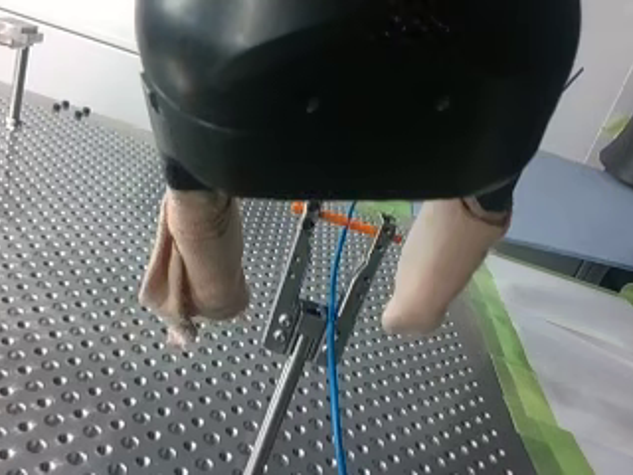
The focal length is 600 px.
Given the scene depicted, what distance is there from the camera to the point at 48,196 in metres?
0.540

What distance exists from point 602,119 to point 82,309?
1.404 m

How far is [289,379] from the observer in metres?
0.237

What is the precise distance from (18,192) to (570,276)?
742mm

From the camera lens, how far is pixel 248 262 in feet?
1.821

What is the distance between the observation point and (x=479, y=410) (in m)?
0.449

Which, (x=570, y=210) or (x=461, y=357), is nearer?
(x=461, y=357)

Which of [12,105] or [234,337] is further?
[12,105]

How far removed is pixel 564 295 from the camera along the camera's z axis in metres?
0.793

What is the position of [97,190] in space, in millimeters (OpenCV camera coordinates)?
(-217, -46, 590)

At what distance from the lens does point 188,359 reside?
0.386 meters

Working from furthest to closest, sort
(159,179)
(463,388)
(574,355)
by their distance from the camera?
(159,179) → (574,355) → (463,388)

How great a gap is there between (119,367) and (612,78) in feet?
4.689

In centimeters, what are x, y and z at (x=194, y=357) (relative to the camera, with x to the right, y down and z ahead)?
(-8.0, 7.9, 38.9)

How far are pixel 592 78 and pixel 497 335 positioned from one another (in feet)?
3.542

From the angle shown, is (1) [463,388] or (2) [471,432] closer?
(2) [471,432]

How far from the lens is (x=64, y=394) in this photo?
320mm

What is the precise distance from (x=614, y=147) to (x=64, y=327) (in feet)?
4.278

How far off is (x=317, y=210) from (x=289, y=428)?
0.634 ft

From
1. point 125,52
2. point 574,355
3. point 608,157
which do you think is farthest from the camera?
point 608,157

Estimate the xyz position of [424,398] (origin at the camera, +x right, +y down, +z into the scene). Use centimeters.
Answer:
(7.8, 11.7, 43.8)

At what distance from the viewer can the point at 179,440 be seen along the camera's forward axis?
316 mm

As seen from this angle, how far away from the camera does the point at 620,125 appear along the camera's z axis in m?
1.481
